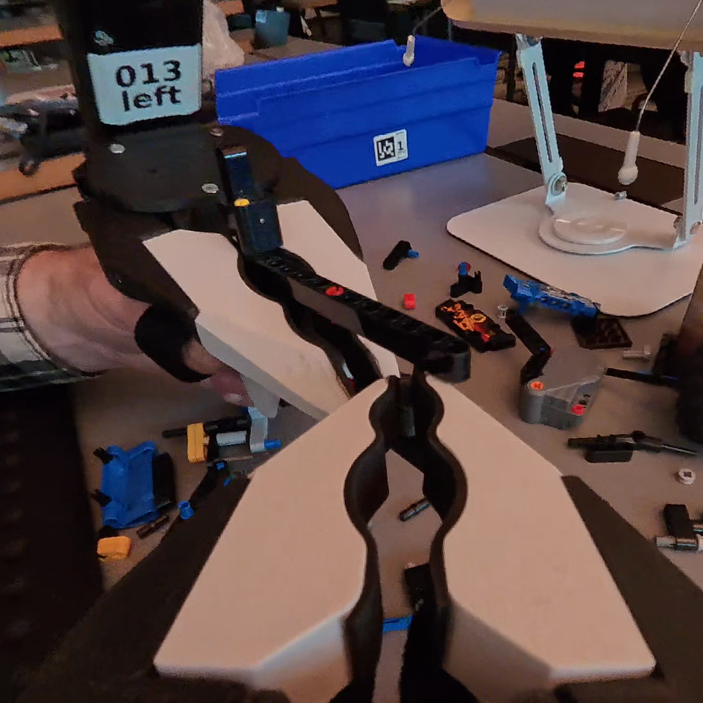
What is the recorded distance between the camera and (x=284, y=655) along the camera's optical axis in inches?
2.39

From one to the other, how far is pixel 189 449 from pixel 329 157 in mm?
412

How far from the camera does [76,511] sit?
0.259 metres

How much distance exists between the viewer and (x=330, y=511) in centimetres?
8.4

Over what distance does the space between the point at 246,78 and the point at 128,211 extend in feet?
1.961

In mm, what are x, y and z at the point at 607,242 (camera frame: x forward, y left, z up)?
(421, -211, 85)

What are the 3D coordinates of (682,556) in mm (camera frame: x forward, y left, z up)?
(201, -145, -90)

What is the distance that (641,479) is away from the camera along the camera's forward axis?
23.7 centimetres

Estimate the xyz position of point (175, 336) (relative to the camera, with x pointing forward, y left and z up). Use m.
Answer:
(0.195, 0.061, 0.003)

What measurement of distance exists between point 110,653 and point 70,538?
0.689ft

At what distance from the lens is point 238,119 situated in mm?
699

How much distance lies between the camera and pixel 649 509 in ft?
0.730

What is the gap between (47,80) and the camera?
4.588ft

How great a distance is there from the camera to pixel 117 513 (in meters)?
0.263

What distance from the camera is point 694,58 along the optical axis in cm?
30.8
